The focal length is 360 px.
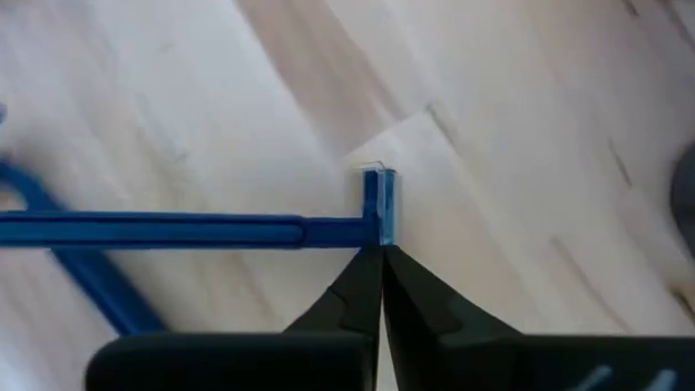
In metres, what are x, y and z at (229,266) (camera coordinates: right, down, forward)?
(-0.041, 0.025, 0.126)

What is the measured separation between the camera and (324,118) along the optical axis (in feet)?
0.421

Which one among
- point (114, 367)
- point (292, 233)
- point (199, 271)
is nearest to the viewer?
point (114, 367)

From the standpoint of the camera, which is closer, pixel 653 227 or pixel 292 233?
pixel 292 233

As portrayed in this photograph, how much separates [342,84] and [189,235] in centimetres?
7.2

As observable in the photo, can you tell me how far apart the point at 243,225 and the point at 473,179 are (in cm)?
7.9

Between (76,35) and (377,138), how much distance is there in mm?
115

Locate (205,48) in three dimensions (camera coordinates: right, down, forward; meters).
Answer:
(-0.051, -0.053, 0.130)

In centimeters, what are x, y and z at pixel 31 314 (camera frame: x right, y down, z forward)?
(-11.1, 4.2, 12.5)

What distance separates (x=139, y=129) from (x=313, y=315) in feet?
0.339

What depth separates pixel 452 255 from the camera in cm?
12.6

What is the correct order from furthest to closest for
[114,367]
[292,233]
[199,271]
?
[199,271]
[292,233]
[114,367]

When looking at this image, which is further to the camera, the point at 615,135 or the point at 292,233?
the point at 615,135

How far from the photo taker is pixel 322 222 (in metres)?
0.109

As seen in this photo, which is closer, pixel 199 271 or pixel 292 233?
pixel 292 233

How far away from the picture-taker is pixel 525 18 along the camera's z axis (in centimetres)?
13.0

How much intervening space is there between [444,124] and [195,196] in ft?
0.300

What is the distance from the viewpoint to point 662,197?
127 mm

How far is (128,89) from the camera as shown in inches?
5.07

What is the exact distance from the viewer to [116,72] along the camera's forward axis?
12.9 centimetres

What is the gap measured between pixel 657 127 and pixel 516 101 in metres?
0.052

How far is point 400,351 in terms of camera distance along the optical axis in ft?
0.265

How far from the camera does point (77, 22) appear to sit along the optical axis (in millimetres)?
130
